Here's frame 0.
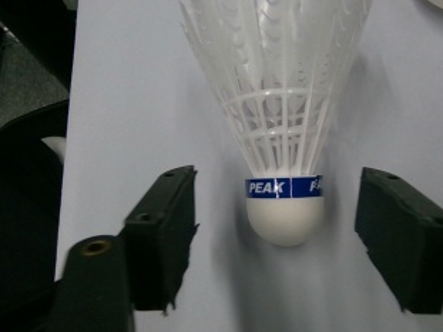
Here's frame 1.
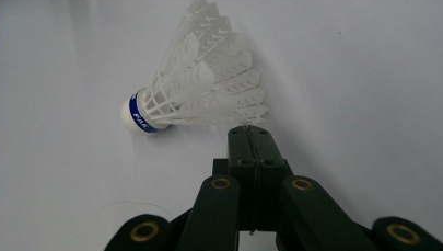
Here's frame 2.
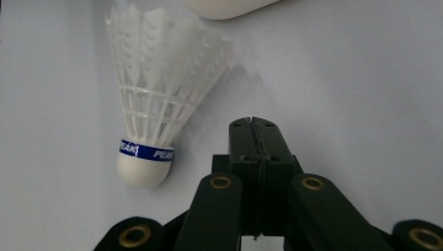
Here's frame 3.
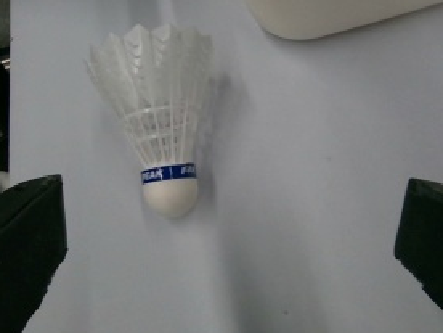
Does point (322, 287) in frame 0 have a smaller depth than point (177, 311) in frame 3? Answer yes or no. Yes
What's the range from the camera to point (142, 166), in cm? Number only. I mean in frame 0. 13.8
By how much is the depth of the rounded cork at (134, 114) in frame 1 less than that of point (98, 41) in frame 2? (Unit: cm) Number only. 6.5
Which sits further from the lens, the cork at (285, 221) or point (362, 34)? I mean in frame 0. point (362, 34)
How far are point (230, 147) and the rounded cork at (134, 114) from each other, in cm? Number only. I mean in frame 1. 6.7
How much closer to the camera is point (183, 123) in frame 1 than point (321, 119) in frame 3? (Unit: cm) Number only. 6.8
